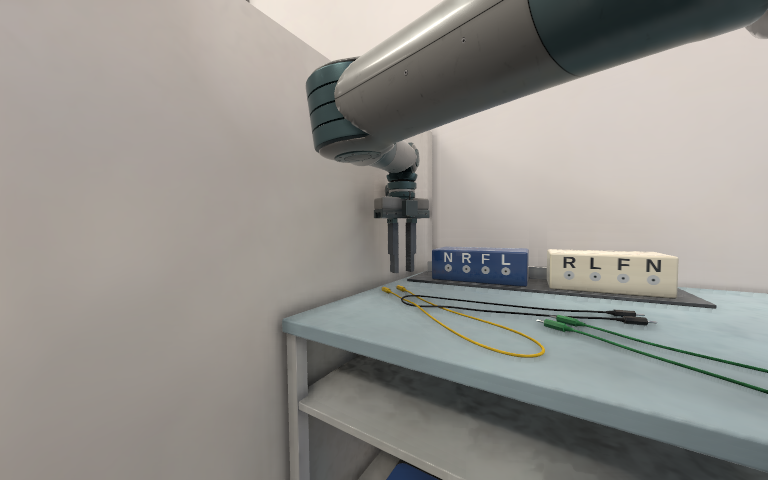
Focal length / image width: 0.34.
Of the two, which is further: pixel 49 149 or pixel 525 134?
pixel 525 134

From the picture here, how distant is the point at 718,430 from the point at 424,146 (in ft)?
2.991

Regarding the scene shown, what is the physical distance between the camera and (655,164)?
72.7 cm

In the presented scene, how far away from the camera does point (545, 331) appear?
42.0cm

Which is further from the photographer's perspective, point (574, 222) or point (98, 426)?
point (574, 222)

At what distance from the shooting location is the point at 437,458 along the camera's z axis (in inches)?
14.56

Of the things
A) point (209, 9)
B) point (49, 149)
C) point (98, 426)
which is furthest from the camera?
point (209, 9)

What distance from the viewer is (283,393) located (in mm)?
502

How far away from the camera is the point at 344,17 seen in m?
1.235

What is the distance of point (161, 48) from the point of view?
34.3 centimetres

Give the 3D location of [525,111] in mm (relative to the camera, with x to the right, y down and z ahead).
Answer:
(438, -398, 879)

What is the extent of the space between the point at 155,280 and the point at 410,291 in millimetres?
491

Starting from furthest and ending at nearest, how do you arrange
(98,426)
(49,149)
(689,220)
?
(689,220) > (98,426) > (49,149)

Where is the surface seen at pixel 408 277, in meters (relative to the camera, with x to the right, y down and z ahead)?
(0.076, 0.116, 0.877)

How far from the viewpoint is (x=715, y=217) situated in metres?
0.676

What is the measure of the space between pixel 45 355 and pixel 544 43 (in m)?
0.491

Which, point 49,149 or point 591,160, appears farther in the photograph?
point 591,160

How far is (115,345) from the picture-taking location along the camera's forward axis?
31.2 centimetres

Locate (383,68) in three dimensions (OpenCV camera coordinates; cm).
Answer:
(0.0, -15.1, 25.0)

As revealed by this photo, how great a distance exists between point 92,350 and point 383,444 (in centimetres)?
36.4

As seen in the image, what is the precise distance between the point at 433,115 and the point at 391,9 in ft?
3.821

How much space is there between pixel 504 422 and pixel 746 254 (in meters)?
0.726

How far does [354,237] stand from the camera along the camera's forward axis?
26.21 inches
